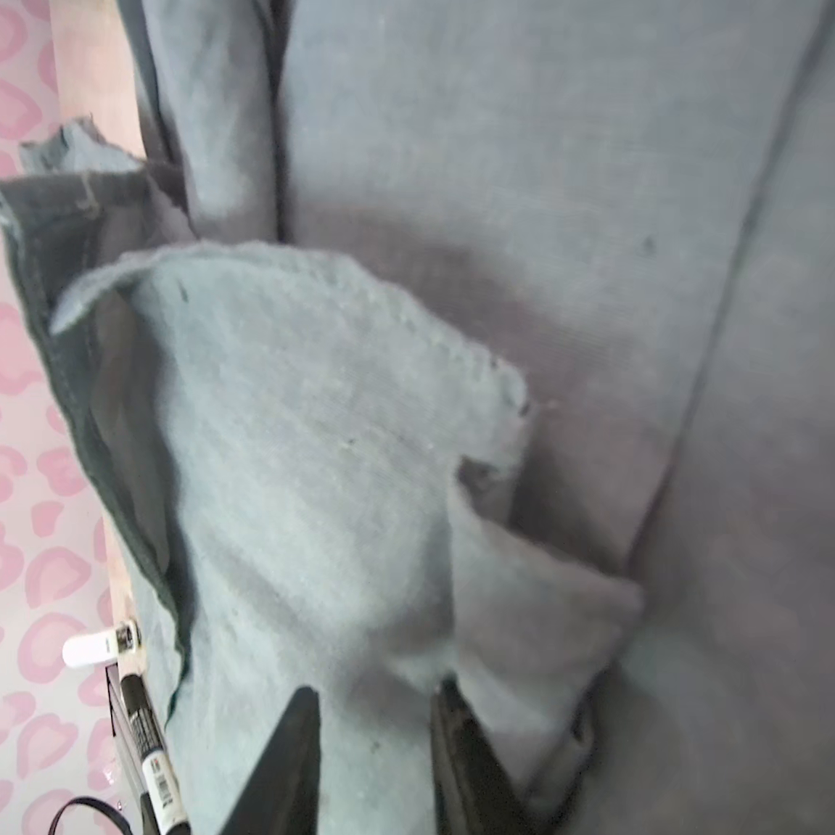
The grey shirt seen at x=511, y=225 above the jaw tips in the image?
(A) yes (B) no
A
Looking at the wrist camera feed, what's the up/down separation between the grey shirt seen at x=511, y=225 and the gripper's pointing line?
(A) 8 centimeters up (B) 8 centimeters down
A
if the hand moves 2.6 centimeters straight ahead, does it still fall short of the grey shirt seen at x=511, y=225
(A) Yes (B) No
B
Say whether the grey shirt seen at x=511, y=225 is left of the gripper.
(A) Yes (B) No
B
